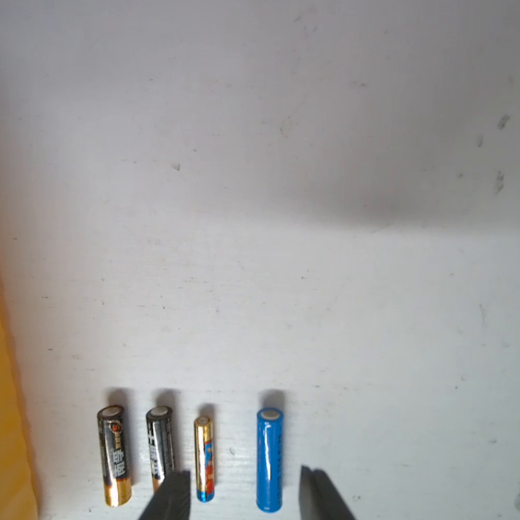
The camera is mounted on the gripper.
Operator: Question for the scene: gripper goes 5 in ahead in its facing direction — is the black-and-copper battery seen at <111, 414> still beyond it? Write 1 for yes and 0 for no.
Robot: 0
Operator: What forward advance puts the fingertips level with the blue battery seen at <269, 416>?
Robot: 0.068 m.
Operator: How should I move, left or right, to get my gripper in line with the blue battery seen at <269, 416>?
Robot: Right.
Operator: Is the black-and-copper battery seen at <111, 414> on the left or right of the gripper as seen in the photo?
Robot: Left.
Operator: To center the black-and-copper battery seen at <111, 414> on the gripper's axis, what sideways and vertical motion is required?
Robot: Left by 0.068 m and down by 0.048 m.
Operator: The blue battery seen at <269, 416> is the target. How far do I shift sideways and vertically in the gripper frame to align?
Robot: Right by 0.015 m and down by 0.043 m.
